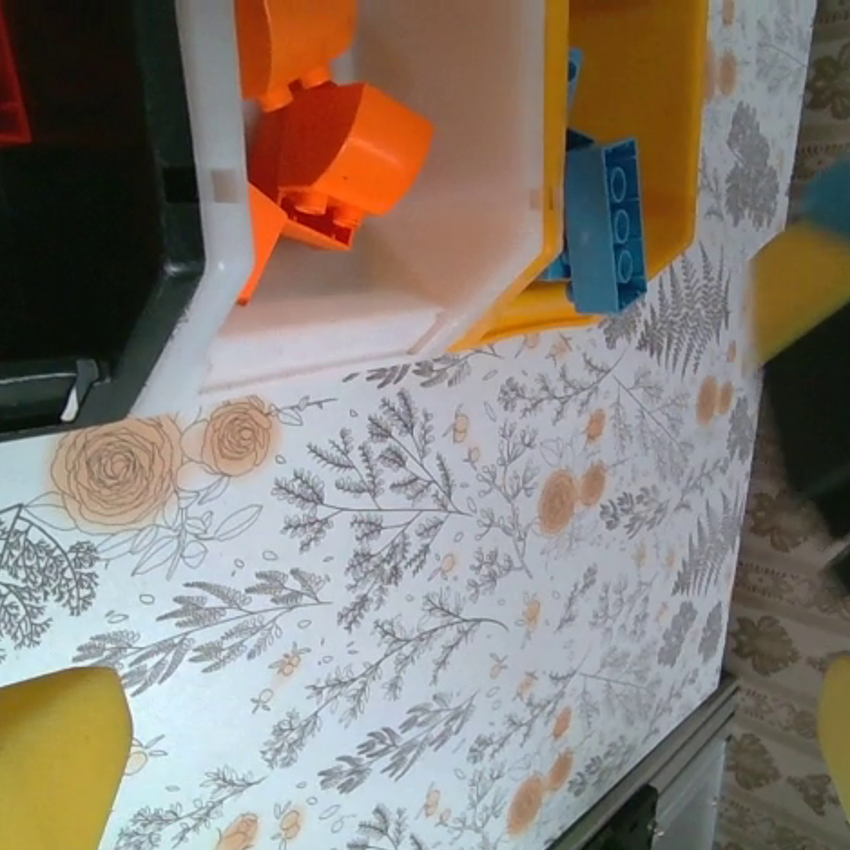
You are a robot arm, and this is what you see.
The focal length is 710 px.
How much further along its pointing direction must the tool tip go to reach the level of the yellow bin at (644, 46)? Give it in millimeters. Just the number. 279
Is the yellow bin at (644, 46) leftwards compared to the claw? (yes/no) no
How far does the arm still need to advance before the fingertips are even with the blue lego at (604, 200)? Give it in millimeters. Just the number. 206
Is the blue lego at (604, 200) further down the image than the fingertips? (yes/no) no
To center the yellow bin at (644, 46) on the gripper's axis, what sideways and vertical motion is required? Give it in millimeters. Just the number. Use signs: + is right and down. [78, -91]
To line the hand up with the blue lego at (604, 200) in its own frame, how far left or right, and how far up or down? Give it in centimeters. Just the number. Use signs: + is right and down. [5.2, -3.6]
